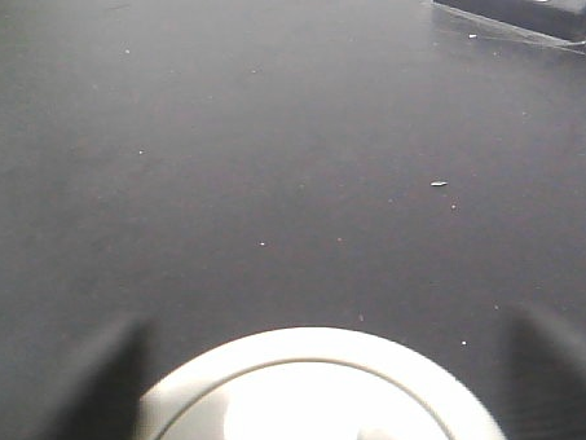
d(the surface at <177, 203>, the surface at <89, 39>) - 27.2 cm
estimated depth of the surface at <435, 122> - 39.1 cm
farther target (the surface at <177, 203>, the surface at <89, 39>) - The surface at <89, 39>
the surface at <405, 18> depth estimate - 53.9 cm
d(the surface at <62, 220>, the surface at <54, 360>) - 9.7 cm
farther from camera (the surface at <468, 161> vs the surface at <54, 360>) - The surface at <468, 161>
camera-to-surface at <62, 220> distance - 33.3 cm
